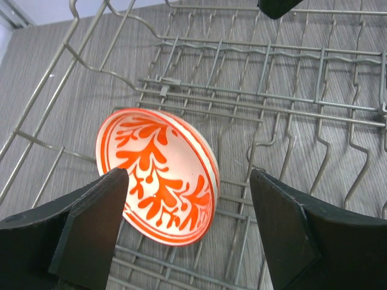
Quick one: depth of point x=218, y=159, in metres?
I'd estimate 0.25 m.
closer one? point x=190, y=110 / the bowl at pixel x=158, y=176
The bowl at pixel x=158, y=176, by the look of it.
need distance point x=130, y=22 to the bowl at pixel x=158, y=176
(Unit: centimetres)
About 25 cm apart.
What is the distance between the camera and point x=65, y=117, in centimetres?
It's about 31 cm away.
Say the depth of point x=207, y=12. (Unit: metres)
0.33 m or so.
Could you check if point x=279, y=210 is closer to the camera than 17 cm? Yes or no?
yes
